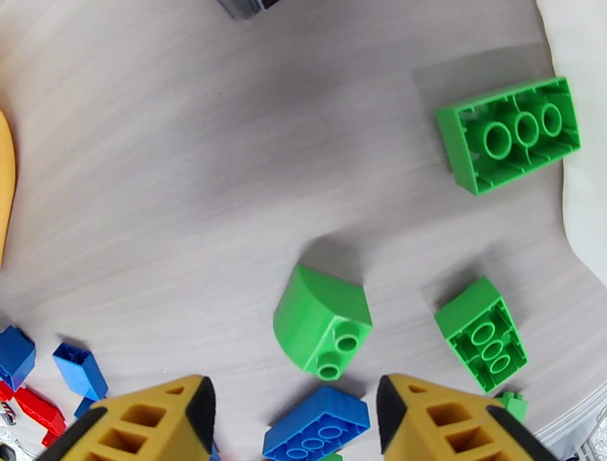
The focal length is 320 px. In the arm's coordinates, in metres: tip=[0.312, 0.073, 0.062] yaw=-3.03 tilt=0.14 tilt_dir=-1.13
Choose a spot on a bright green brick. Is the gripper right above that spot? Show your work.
Bright green brick: at (515, 404)
Going straight down, the gripper lands at: (309, 350)
Gap right in the picture ≈ 0.145 m
Gap up in the picture ≈ -0.088 m
Picture right, in the arm's axes = (cos(yaw), sin(yaw)) = (cos(-3.03), sin(-3.03)) = (-0.994, -0.111)
Picture up, in the arm's axes = (-sin(yaw), cos(yaw)) = (0.111, -0.994)
Move = gap right × picture right + gap up × picture up = 0.145 × (-0.994, -0.111) + (-0.088) × (0.111, -0.994) = (-0.154, 0.071) m
Goal = tip + move = (0.312, 0.073) + (-0.154, 0.071) = (0.158, 0.144) m
Length of the move = √((-0.154)² + 0.071²) = 0.170 m
Lined up (within 0.02 m)? 0.170 ≥ 0.02, so no
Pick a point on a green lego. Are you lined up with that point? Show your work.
Green lego: at (504, 133)
Going straight down, the gripper lands at: (309, 350)
Gap right in the picture ≈ 0.068 m
Gap up in the picture ≈ 0.079 m
Picture right, in the arm's axes = (cos(yaw), sin(yaw)) = (cos(-3.03), sin(-3.03)) = (-0.994, -0.111)
Picture up, in the arm's axes = (-sin(yaw), cos(yaw)) = (0.111, -0.994)
Move = gap right × picture right + gap up × picture up = 0.068 × (-0.994, -0.111) + 0.079 × (0.111, -0.994) = (-0.059, -0.086) m
Goal = tip + move = (0.312, 0.073) + (-0.059, -0.086) = (0.253, -0.013) m
Length of the move = √((-0.059)² + (-0.086)²) = 0.104 m
Lined up (within 0.02 m)? 0.104 ≥ 0.02, so no
